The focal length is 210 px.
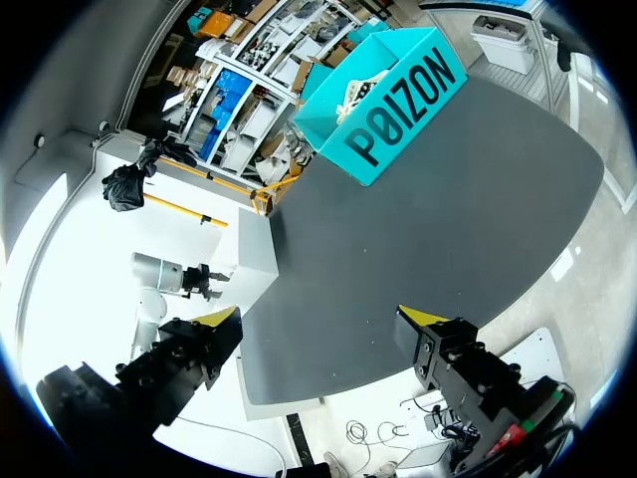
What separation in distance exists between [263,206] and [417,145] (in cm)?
244.2

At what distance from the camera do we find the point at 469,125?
0.291 metres

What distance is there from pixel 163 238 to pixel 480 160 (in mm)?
2152

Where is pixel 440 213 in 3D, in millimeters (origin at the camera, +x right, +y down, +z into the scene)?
(207, -40, 316)

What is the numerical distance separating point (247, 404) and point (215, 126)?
255.5 centimetres

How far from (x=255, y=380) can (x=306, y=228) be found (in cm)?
57.2

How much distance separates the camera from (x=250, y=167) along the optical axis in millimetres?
2720

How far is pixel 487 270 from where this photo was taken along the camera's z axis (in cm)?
23.0

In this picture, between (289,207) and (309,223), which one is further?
(289,207)

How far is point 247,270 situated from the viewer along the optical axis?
596mm

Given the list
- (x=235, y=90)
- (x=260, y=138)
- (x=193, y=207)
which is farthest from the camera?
(x=260, y=138)

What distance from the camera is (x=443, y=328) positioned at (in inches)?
2.81

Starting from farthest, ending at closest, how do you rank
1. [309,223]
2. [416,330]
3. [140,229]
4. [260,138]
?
1. [260,138]
2. [140,229]
3. [309,223]
4. [416,330]

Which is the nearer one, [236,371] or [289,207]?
[289,207]

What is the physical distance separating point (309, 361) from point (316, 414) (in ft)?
4.254

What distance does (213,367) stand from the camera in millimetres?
72

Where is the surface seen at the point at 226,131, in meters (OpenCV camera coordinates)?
(-1.056, -1.188, 1.993)

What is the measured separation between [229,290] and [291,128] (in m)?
2.077

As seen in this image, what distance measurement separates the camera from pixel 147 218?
1513 millimetres

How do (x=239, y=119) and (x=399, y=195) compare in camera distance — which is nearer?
(x=399, y=195)

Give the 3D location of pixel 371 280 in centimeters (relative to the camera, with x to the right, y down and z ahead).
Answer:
(10.0, 8.4, 39.0)

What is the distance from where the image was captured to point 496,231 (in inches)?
9.12

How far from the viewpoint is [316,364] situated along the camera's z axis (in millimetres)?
423
